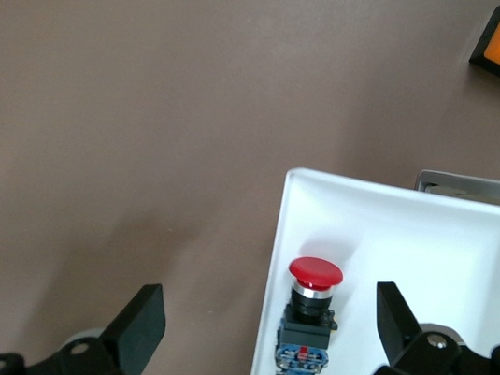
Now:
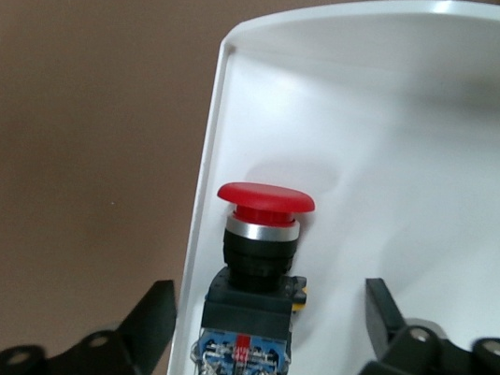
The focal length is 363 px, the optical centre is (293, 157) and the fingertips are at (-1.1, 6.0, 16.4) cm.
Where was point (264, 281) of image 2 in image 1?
[313, 318]
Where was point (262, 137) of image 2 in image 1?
[308, 228]
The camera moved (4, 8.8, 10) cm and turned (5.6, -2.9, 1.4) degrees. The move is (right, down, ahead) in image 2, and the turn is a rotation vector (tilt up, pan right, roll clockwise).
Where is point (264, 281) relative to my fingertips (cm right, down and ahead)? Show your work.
Match in image 1: (313, 318)
Lens distortion: small
Corrected for the turn = (313, 318) rotated by (-5.6, 2.9, -1.4) degrees = (338, 363)
Shift in y = 363 - 281 = 82 px
Pixels from centre = 363 - 157 = 206 px
Depth = (focal length * move down - pixels from centre * move ahead) / shift = (363 * 8.8 - 206 * 10) / 82 = (3194.4 - 2060) / 82 = 1134.4 / 82 = 13.8 cm
Right of the camera = (x - centre x) * depth / focal length = (264 - 293) * 13.8 / 363 = -1.1 cm
Down from the camera = (y - centre y) * depth / focal length = (281 - 157) * 13.8 / 363 = 4.7 cm
From the fingertips = (right, down, depth) - fingertips = (-1.1, 4.7, 13.8) - (-1.1, 6.0, 16.4) = (0.0, -1.3, -2.6) cm
Would closing now pinch that exact spot? maybe
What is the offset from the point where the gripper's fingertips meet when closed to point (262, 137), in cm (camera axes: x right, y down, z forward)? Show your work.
Match in image 1: (308, 228)
Lens distortion: small
Corrected for the turn = (308, 228) rotated by (-5.6, 2.9, -1.4) degrees = (329, 265)
Shift in y = 265 - 137 = 128 px
Pixels from centre = 265 - 157 = 108 px
Depth = (focal length * move down - pixels from centre * move ahead) / shift = (363 * 8.8 - 108 * 10) / 128 = (3194.4 - 1080) / 128 = 2114.4 / 128 = 16.5 cm
Right of the camera = (x - centre x) * depth / focal length = (262 - 293) * 16.5 / 363 = -1.4 cm
Down from the camera = (y - centre y) * depth / focal length = (137 - 157) * 16.5 / 363 = -0.9 cm
From the fingertips = (right, down, depth) - fingertips = (-1.4, -0.9, 16.5) - (-1.1, 6.0, 16.4) = (-0.3, -6.9, 0.1) cm
Would closing now pinch that exact spot? no
